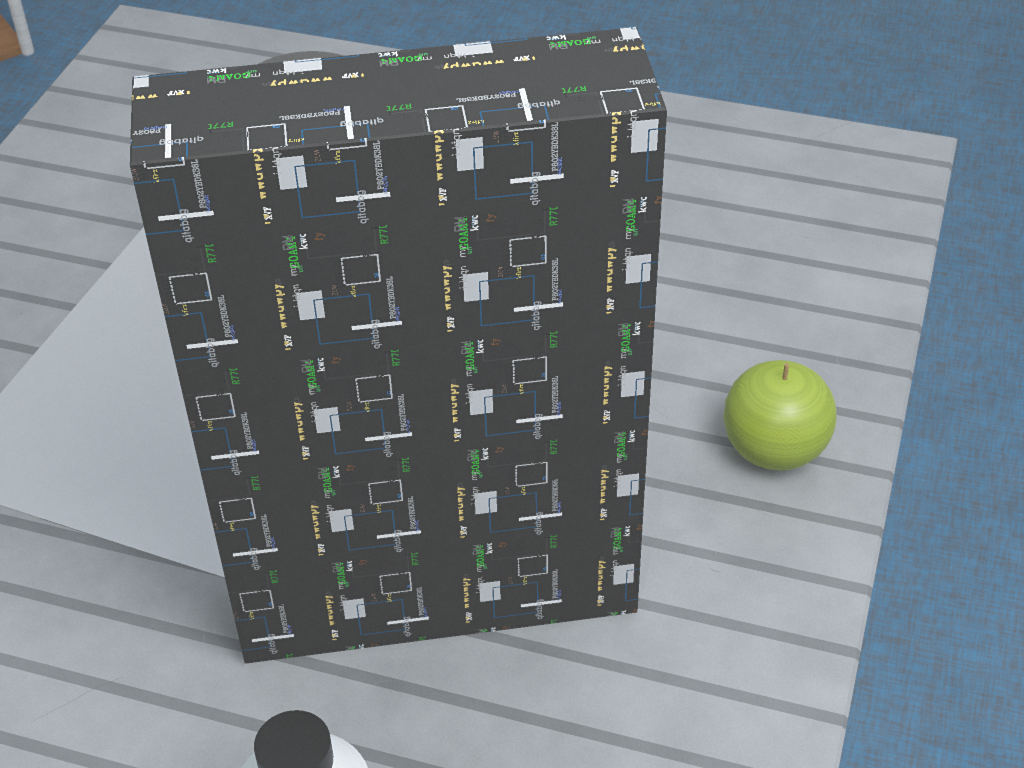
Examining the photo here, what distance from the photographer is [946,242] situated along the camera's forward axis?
6.490 feet

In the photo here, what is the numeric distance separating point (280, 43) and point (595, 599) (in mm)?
559

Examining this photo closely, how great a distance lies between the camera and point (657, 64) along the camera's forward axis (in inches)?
88.70

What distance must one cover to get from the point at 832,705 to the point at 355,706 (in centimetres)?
22.8

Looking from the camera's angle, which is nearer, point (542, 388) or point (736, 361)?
point (542, 388)

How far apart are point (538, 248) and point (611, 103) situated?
68mm

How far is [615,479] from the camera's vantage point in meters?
0.747

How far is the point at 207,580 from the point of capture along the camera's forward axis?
2.765 feet

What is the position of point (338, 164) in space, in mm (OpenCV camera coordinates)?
(-63, -80, 600)

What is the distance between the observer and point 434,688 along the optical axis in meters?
0.793

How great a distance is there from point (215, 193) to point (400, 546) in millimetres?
221

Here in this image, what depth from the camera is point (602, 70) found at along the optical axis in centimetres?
62.1

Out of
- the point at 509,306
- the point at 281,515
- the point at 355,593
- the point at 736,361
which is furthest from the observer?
the point at 736,361

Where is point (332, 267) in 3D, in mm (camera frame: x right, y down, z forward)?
(-69, -45, 634)

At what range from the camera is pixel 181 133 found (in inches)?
23.55

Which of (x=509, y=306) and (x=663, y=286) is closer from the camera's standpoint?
(x=509, y=306)

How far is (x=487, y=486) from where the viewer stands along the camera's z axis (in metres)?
0.737

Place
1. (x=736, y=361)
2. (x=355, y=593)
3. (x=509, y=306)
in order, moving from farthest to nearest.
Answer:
(x=736, y=361) > (x=355, y=593) > (x=509, y=306)

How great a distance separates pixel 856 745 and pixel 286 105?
105.7 cm

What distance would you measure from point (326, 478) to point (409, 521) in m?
0.050

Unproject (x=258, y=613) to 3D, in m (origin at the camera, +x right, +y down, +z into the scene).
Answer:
(-0.120, 0.109, 0.778)

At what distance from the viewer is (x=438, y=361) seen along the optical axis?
67.8cm

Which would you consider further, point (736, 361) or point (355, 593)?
point (736, 361)
